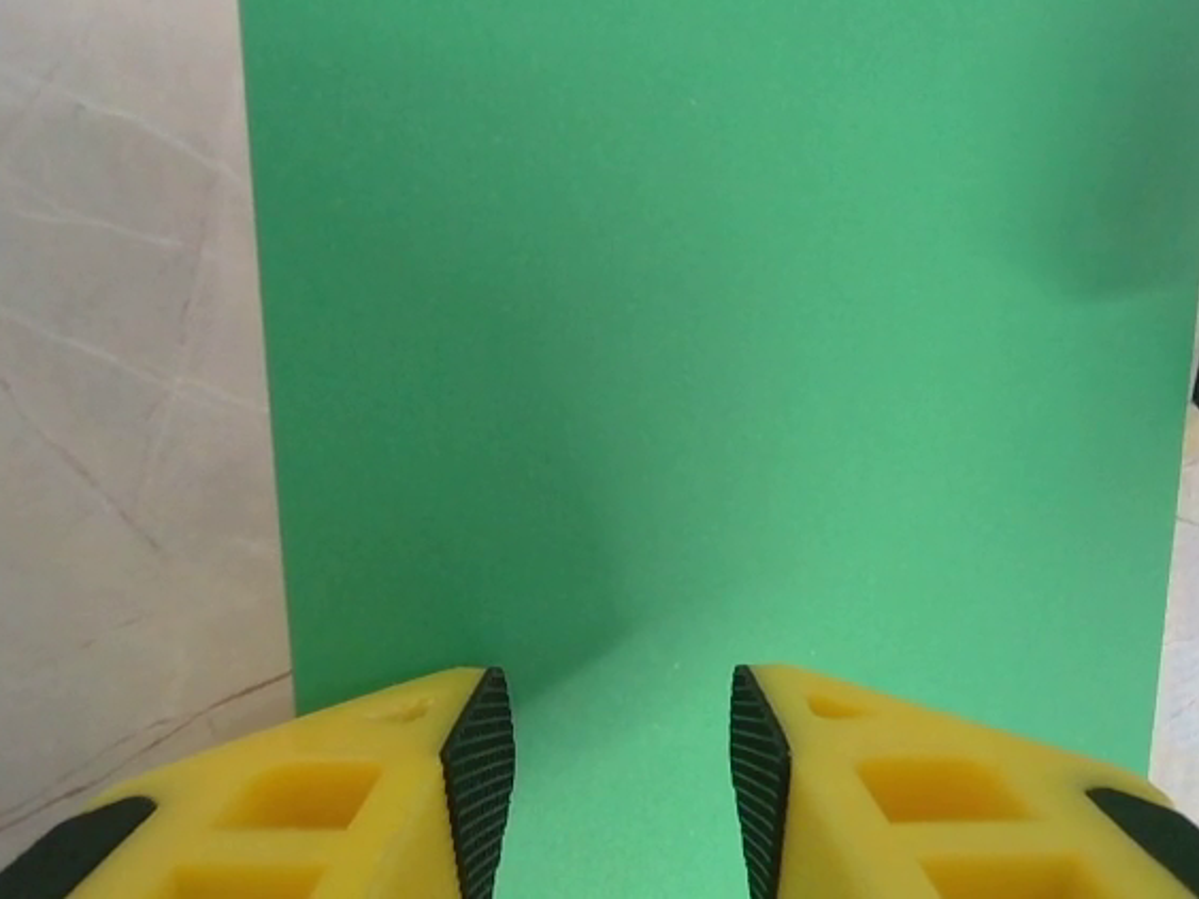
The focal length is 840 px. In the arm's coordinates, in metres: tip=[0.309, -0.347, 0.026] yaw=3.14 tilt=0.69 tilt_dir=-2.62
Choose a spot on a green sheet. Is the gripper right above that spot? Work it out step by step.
Green sheet: at (731, 229)
Going straight down, the gripper lands at: (573, 679)
Gap right in the image ~ 0.022 m
Gap up in the image ~ 0.053 m
Image right, in the arm's axes = (cos(yaw), sin(yaw)) = (cos(3.14), sin(3.14)) = (-1.000, 0.002)
Image up, in the arm's axes = (-sin(yaw), cos(yaw)) = (-0.002, -1.000)
Move = gap right * image right + gap up * image up = 0.022 * (-1.000, 0.002) + 0.053 * (-0.002, -1.000) = (-0.022, -0.053) m
Target = tip + move = (0.309, -0.347) + (-0.022, -0.053) = (0.287, -0.400) m
Distance to move = sqrt((-0.022)**2 + (-0.053)**2) = 0.057 m
Lined up (within 0.02 m)? 0.057 >= 0.02, so no
